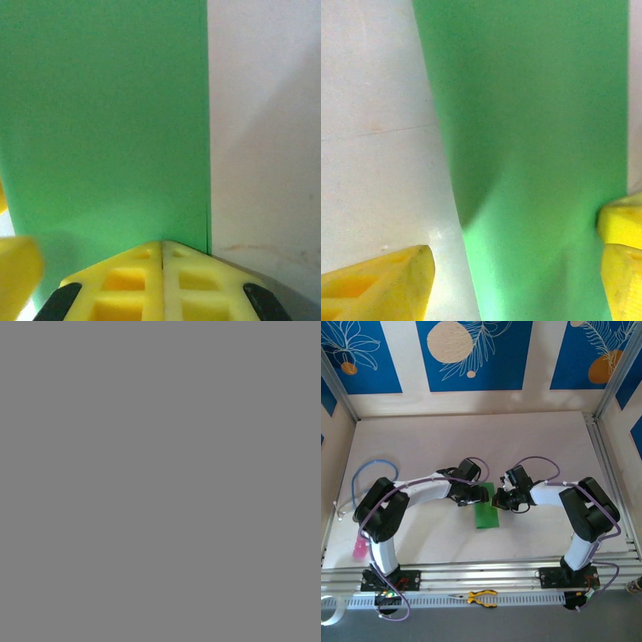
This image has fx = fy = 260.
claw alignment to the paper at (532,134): right: 0.01 meters and up: 0.04 meters
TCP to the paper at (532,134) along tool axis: 0.03 meters
